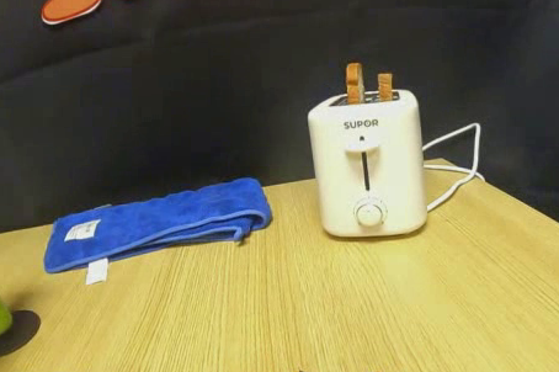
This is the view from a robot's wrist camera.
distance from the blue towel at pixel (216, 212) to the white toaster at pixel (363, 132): 251 millimeters.
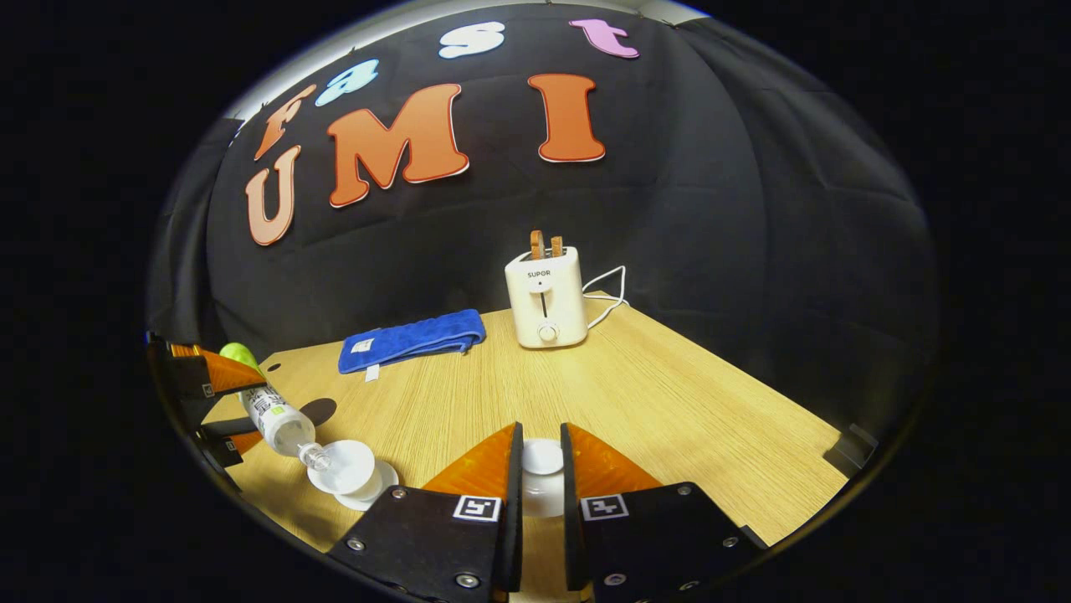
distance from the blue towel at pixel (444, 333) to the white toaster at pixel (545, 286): 260 millimeters.
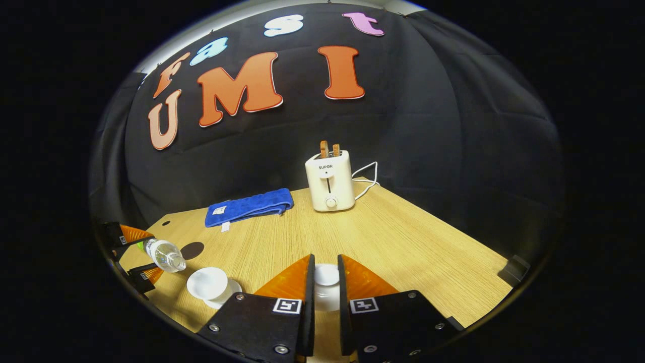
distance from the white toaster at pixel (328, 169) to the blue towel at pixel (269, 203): 257 millimeters.
